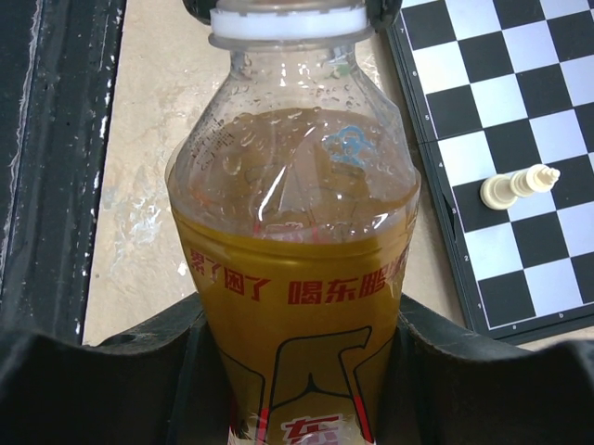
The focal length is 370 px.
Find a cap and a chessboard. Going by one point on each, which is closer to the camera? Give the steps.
Cap: at (236, 19), depth ≈ 6.1 cm
Chessboard: at (496, 73), depth ≈ 27.3 cm
Compare the depths: 6.1 < 27.3
Closer: cap
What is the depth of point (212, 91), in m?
0.293
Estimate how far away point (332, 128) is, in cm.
6.9
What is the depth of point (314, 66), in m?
0.067
